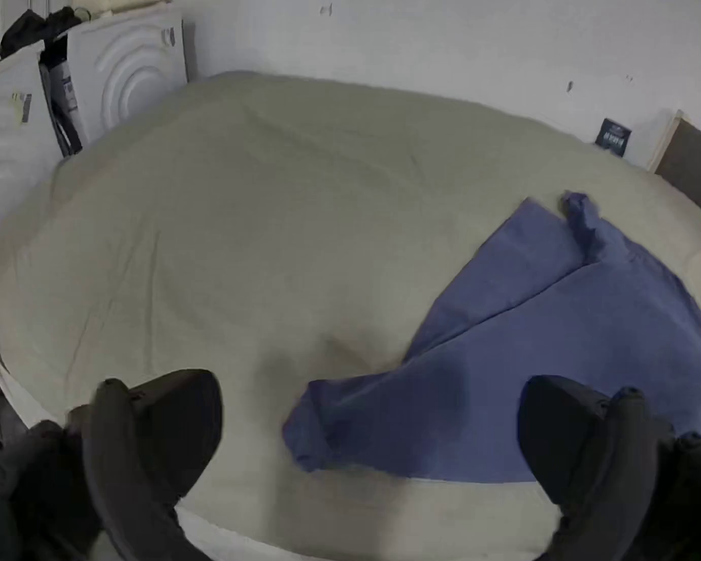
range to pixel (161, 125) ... 53.7 cm
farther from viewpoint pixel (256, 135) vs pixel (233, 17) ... pixel (233, 17)
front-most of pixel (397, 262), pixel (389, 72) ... pixel (397, 262)
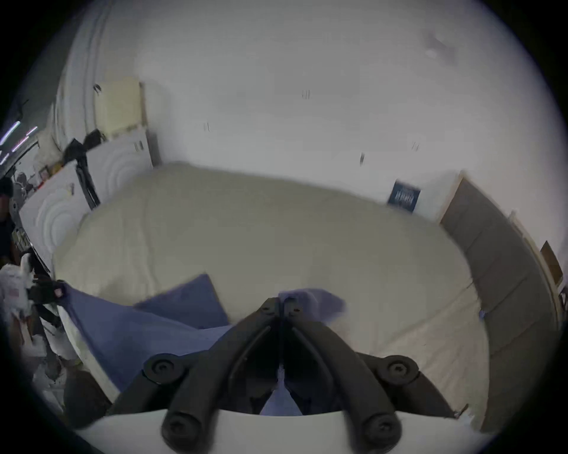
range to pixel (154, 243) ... 45.0 cm
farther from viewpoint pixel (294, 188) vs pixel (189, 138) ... pixel (189, 138)
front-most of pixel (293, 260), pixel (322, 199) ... pixel (293, 260)
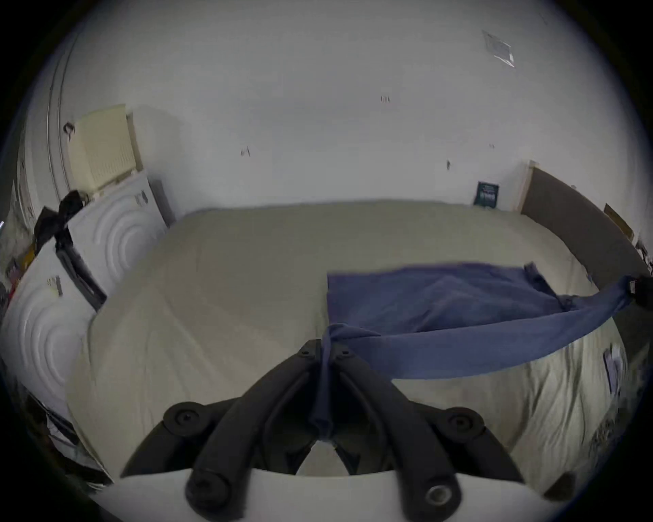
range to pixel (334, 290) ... 37.8 cm
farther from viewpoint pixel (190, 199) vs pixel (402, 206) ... pixel (190, 199)
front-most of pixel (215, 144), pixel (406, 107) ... pixel (406, 107)
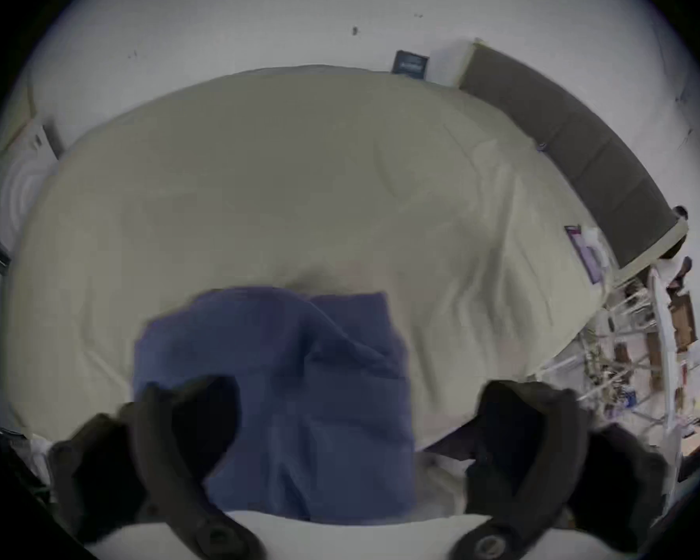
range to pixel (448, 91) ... 64.3 cm
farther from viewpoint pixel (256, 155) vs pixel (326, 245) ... pixel (256, 155)
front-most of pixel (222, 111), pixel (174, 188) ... pixel (174, 188)
